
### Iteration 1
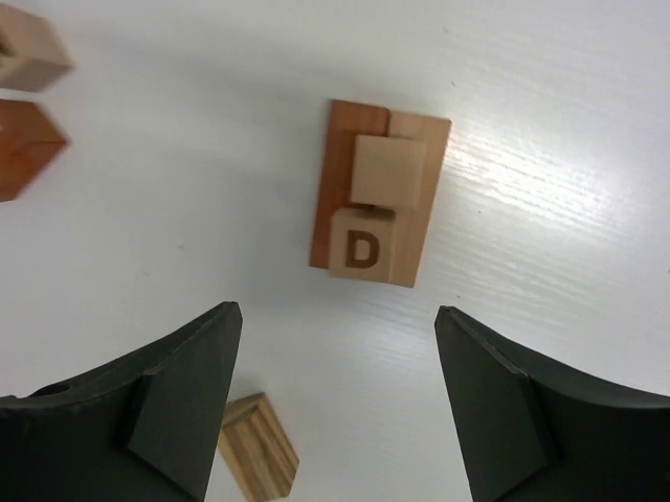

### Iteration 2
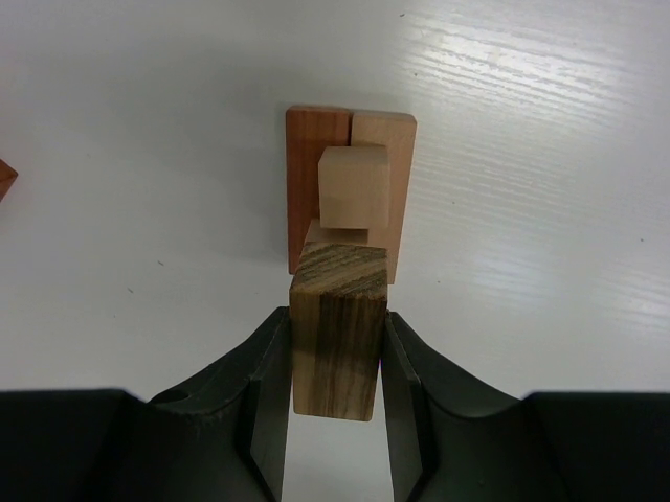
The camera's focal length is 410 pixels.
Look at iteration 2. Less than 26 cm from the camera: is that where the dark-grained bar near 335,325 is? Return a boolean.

True

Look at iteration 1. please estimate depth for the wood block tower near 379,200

18.4 cm

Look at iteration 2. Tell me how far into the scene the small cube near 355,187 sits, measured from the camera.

17.3 cm

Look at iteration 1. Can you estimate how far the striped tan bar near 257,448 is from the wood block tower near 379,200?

17.0 cm

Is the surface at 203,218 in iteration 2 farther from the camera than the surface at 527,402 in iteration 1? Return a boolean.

True

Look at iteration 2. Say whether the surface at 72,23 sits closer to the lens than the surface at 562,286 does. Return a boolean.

True

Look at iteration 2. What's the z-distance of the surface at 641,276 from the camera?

23.0 cm

